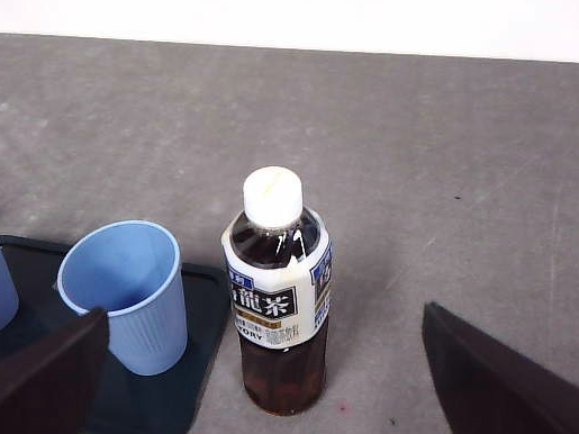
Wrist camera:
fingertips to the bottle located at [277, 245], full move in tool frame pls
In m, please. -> It's 0.006 m right, 0.046 m down and 0.133 m forward in the gripper's frame.
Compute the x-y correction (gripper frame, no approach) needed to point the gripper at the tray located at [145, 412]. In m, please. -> Aligning the claw with the tray located at [145, 412] in the gripper's own frame takes 0.090 m left and 0.213 m down.
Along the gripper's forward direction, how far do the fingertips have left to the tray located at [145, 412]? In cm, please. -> About 19.2 cm along the axis.
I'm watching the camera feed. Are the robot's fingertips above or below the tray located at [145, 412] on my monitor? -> In the camera image, the robot's fingertips are above the tray located at [145, 412].
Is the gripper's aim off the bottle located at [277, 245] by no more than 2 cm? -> No.
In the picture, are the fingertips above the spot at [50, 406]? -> Yes.
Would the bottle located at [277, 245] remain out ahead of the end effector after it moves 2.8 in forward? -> Yes.
